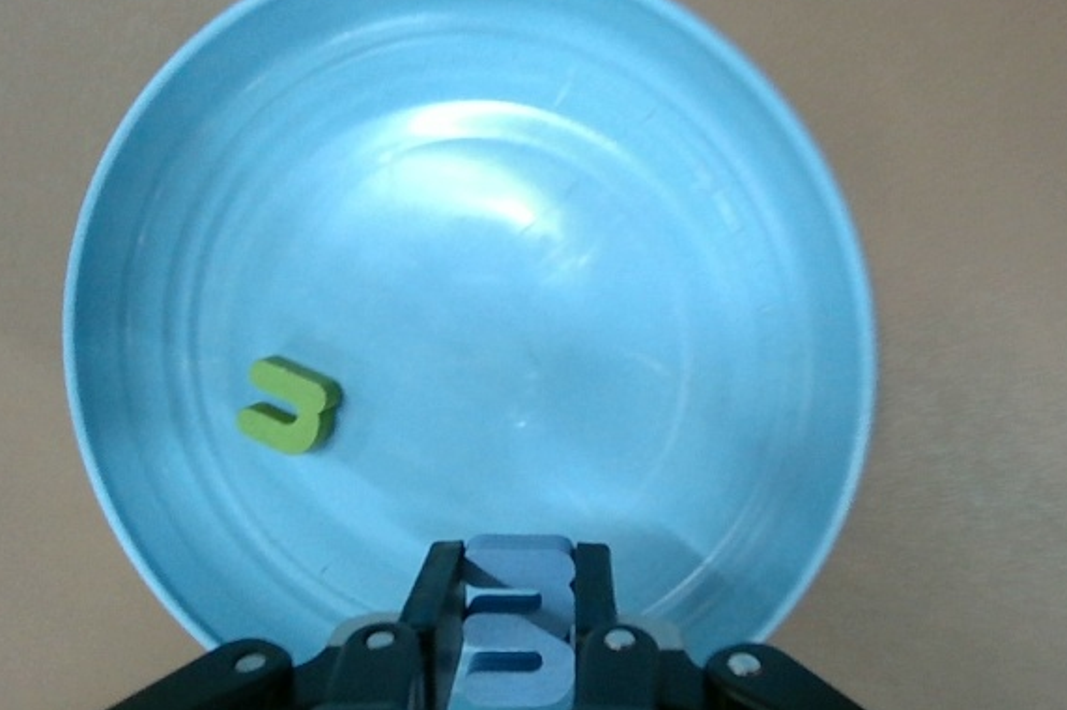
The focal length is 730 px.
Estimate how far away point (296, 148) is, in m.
0.19
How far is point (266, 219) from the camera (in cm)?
19.1
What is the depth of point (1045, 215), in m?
0.18
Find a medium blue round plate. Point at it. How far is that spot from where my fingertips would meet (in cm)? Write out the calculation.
Where the fingertips would meet: pixel (517, 612), depth ~ 16.4 cm
Medium blue round plate: pixel (520, 127), depth ~ 18.2 cm
Forward = object depth - fingertip depth = 18.2 - 16.4 = 1.8 cm
Right of the fingertips ~ 0.0 cm
Down from the fingertips ~ -11.5 cm
Straight-line distance = sqrt(forward**2 + right**2 + down**2) = sqrt(1.8**2 + 0.0**2 + (-11.5)**2) = 11.6 cm
